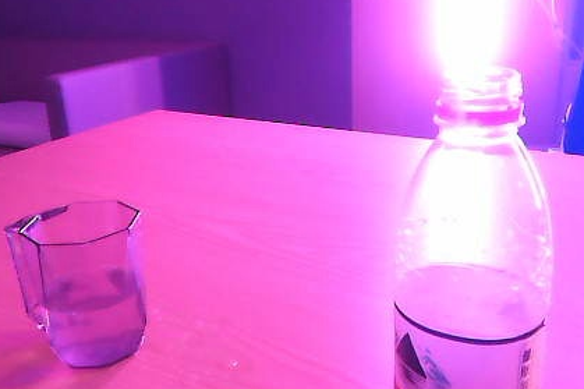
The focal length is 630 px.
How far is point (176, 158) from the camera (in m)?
0.95
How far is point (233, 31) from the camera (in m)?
2.45
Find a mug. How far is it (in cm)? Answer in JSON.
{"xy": [85, 280], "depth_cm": 42.4}
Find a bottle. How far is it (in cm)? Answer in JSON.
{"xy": [471, 308], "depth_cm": 25.0}
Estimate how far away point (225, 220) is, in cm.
70.9
